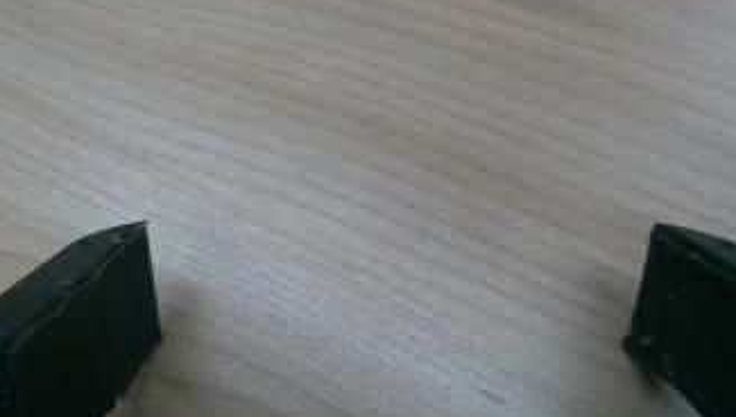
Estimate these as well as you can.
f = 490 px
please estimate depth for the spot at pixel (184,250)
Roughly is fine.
Somewhere near 11 centimetres.
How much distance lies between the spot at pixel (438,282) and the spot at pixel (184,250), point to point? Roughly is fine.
I get 6 centimetres.
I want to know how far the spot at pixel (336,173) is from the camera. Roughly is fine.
About 11 centimetres from the camera.
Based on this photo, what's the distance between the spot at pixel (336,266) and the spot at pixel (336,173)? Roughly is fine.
About 2 centimetres.
